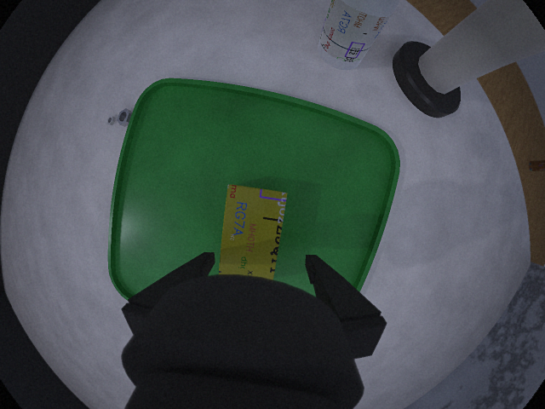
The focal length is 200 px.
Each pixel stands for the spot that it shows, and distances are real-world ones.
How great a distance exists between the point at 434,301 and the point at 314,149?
230 millimetres

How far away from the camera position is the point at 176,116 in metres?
0.158

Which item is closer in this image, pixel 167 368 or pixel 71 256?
pixel 167 368

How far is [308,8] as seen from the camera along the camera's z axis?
14.6cm

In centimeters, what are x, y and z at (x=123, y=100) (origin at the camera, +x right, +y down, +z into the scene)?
(-16.6, -11.6, 16.1)

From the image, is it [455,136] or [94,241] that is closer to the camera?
[455,136]

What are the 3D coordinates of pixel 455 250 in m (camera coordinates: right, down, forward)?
(0.214, 0.054, 0.163)

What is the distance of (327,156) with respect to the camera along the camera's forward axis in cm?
15.7

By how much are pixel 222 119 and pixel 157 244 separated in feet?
0.424

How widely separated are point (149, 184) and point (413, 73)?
0.274 meters

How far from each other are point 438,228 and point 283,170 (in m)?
0.175

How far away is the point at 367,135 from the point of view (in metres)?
0.154

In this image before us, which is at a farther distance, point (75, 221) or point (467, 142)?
point (75, 221)

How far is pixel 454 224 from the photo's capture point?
0.526 feet

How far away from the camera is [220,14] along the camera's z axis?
5.87 inches

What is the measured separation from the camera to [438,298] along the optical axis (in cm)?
16.8

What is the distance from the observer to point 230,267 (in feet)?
0.470
